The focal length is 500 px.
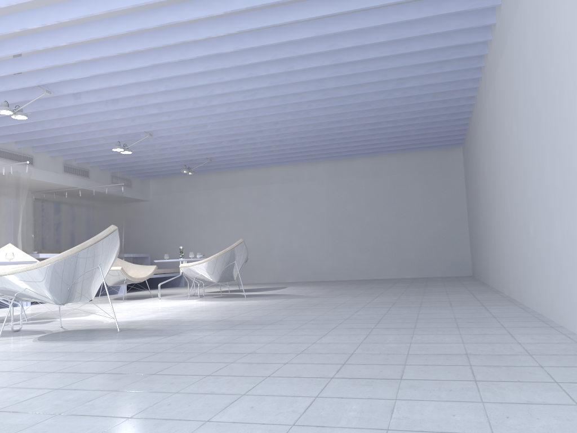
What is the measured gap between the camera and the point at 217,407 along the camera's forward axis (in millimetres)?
1531

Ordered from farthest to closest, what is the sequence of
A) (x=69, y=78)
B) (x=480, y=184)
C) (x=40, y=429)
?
(x=480, y=184) > (x=69, y=78) > (x=40, y=429)

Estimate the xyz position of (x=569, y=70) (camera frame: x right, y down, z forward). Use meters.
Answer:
(1.32, -0.69, 2.34)

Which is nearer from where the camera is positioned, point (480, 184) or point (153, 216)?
point (480, 184)

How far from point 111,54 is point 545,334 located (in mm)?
4259

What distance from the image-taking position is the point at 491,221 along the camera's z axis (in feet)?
19.2

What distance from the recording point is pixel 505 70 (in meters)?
4.12

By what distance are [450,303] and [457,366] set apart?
2660 millimetres

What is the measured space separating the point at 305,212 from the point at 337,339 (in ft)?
26.2

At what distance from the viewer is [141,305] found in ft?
19.5

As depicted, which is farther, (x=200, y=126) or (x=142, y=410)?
(x=200, y=126)

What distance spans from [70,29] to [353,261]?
7.22 metres

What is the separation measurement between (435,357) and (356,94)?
457 centimetres

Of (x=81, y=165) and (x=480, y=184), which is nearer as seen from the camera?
(x=480, y=184)

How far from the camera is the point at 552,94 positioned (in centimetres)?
268

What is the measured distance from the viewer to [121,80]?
216 inches

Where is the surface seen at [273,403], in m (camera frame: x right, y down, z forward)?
(-0.05, 0.58, 1.55)

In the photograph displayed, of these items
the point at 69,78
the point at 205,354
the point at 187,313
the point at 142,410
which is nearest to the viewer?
the point at 142,410

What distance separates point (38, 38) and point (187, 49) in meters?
1.32

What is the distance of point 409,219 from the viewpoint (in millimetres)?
10069

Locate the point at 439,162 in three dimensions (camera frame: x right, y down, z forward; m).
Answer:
(3.01, -1.09, 9.99)

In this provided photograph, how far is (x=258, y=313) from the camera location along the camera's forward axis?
4310 mm

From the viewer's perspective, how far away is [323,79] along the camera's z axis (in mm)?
5932
